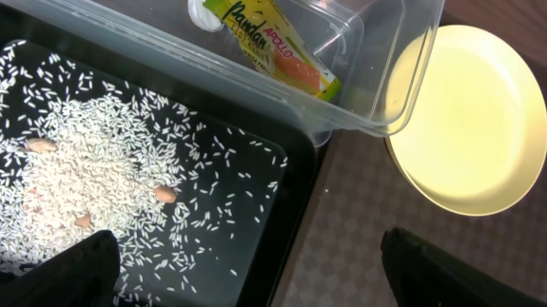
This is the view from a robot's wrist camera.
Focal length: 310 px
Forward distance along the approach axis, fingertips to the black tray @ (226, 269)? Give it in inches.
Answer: 4.4
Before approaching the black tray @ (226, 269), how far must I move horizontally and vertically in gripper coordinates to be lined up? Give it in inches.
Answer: left: 0.7, then down: 5.5
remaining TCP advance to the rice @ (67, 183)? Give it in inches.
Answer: 5.0
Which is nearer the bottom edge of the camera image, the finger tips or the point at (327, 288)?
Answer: the point at (327, 288)
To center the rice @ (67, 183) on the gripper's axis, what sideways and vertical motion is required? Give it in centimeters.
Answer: left: 14.0, then down: 6.7
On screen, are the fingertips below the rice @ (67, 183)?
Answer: yes
